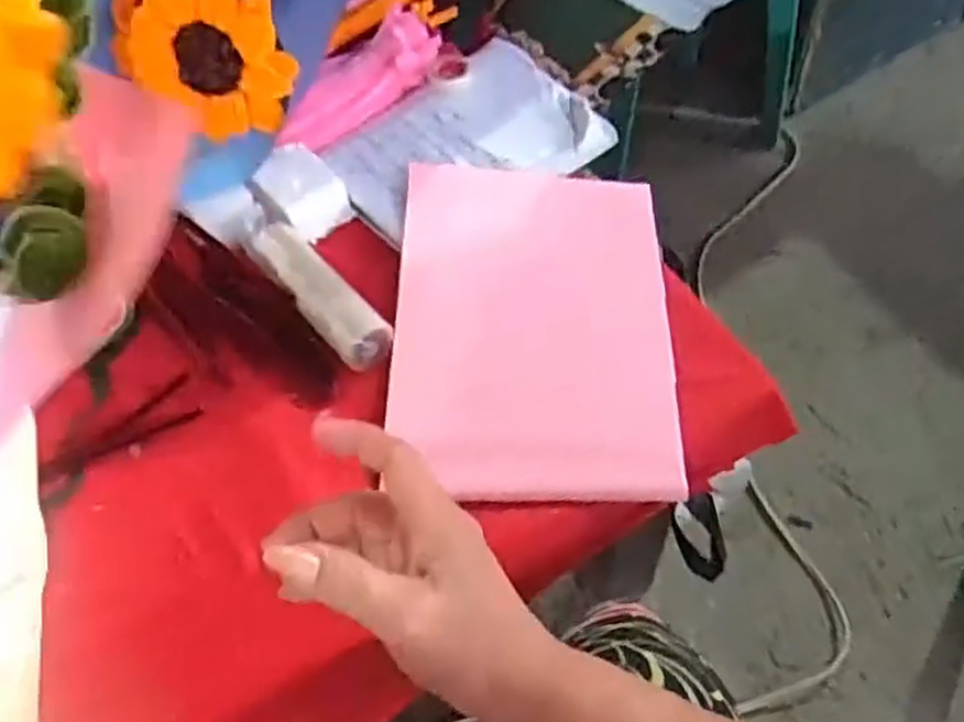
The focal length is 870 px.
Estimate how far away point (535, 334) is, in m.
0.562
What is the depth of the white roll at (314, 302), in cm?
58.0
